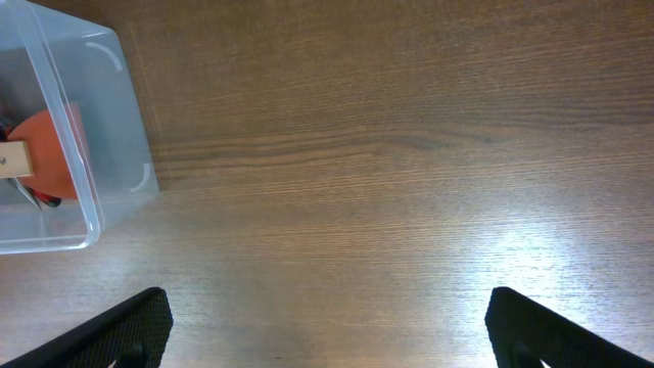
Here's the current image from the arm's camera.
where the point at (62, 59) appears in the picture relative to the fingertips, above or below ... above
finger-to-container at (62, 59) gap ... 26.5 centimeters
